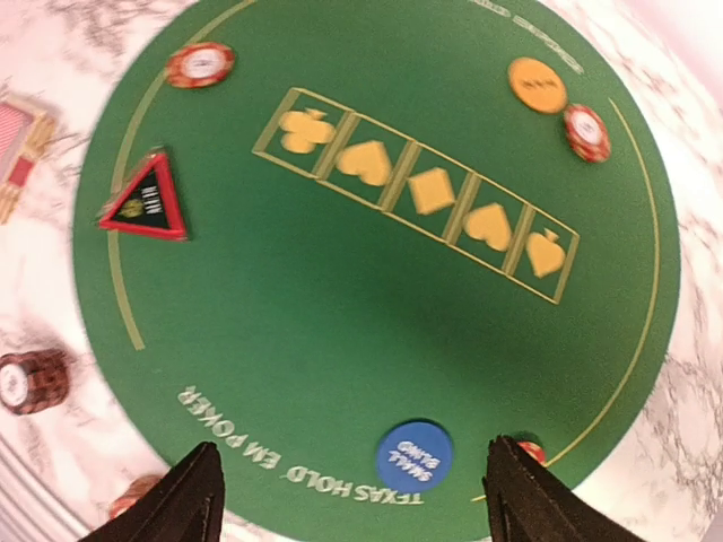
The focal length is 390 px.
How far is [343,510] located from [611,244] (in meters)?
0.268

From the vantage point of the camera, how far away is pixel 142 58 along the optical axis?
0.240m

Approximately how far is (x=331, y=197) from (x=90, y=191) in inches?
6.65

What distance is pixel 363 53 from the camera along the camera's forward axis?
0.252m

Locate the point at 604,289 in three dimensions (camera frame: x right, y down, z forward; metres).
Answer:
(0.187, 0.016, 0.247)

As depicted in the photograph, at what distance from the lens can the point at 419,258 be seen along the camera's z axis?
23.7 centimetres

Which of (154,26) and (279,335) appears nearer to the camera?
(279,335)

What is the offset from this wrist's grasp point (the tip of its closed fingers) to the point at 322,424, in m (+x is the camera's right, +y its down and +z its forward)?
(-0.019, 0.041, 0.125)

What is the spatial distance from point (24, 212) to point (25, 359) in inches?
4.58

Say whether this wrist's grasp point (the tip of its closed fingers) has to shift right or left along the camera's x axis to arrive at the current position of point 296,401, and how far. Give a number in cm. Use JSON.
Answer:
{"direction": "left", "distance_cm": 3.4}

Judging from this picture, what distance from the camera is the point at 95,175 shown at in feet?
0.742

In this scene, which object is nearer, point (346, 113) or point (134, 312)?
point (134, 312)

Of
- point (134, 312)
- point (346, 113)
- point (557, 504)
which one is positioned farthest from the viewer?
point (346, 113)

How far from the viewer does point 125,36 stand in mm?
243

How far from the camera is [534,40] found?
270 millimetres

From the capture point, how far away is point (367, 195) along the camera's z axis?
0.783 ft

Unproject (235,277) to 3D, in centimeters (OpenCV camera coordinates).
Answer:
(-7.0, 0.5, 22.6)

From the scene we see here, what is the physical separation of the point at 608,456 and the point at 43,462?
1.404 ft

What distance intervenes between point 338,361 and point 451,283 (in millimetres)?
84

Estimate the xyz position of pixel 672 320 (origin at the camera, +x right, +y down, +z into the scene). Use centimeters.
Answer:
(27.2, 4.4, 25.1)

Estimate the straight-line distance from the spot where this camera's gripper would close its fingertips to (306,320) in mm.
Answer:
137

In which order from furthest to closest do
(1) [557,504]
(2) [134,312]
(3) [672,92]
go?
(3) [672,92], (2) [134,312], (1) [557,504]

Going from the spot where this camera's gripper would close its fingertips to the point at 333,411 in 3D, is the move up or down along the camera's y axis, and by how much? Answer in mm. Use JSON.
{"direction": "down", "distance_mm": 33}

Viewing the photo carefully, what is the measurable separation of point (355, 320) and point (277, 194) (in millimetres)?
90

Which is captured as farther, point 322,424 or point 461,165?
point 461,165

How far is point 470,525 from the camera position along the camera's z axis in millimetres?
217

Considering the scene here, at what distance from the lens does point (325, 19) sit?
0.254 metres
